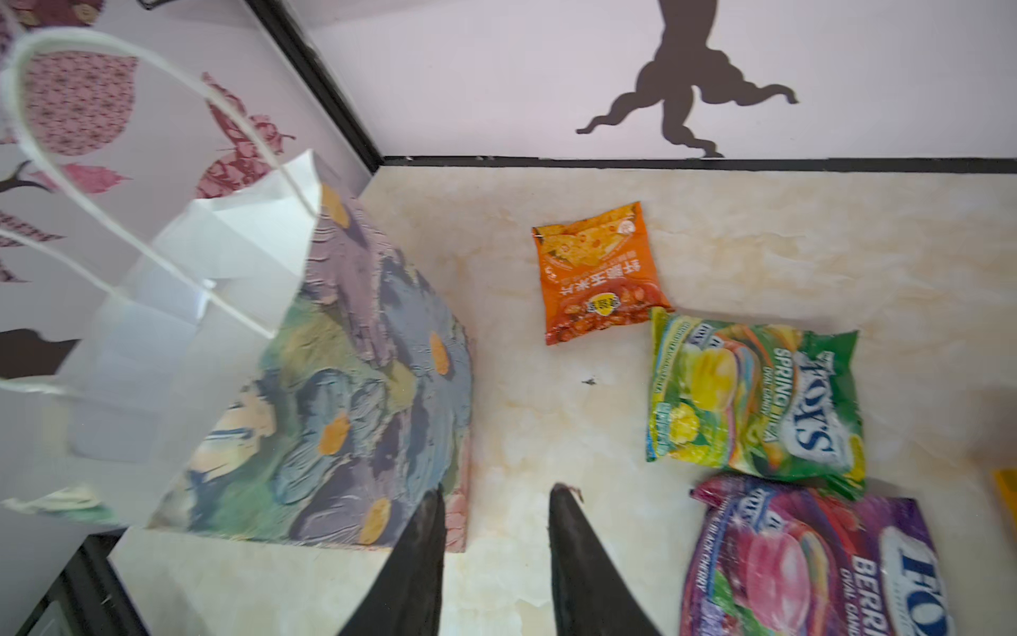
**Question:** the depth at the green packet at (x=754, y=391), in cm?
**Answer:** About 27.5 centimeters.

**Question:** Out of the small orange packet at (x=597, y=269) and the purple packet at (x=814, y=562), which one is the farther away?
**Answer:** The small orange packet.

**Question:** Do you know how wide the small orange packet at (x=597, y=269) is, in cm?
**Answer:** About 12.6 centimeters.

